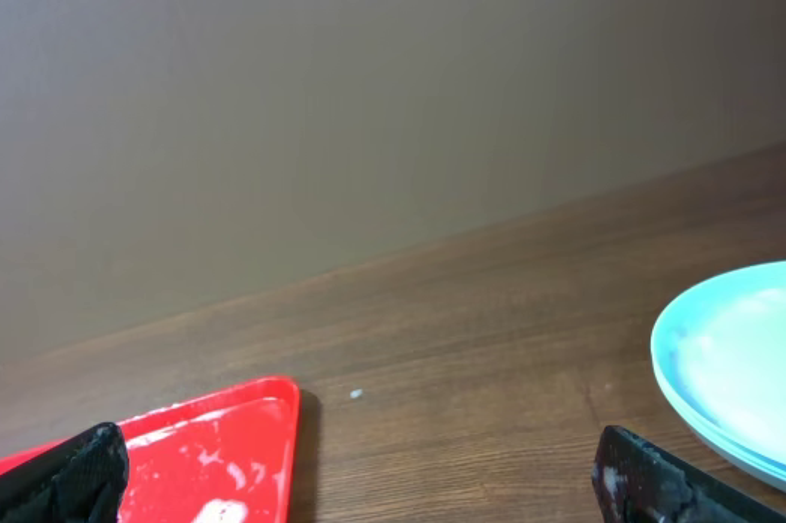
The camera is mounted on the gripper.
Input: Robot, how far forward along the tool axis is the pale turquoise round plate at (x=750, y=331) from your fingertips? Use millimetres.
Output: ~208 mm
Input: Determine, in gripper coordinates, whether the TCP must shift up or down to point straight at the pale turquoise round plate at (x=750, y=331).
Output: down
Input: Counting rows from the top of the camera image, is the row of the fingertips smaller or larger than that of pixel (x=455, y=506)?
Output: smaller
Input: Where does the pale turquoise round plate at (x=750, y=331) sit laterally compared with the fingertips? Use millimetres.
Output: right by 261 mm
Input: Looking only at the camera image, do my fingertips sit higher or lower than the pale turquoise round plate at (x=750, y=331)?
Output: lower
